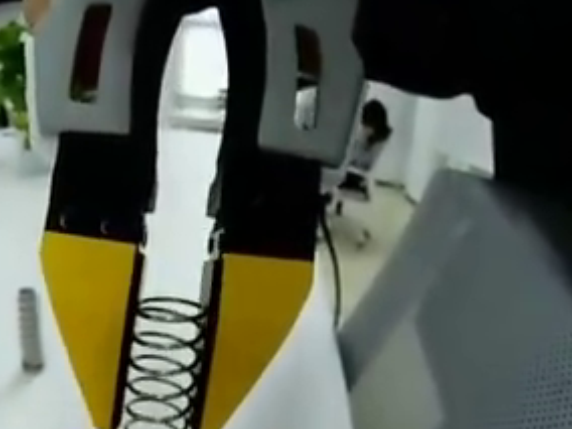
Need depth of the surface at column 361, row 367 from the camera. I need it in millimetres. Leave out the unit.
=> 330
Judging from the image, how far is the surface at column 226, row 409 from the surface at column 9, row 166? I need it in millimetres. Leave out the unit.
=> 980
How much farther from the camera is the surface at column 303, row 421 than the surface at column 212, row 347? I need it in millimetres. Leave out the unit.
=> 156
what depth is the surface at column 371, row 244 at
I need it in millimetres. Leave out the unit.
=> 3252
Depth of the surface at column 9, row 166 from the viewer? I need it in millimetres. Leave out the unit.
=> 830
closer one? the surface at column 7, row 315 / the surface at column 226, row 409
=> surface at column 226, row 409
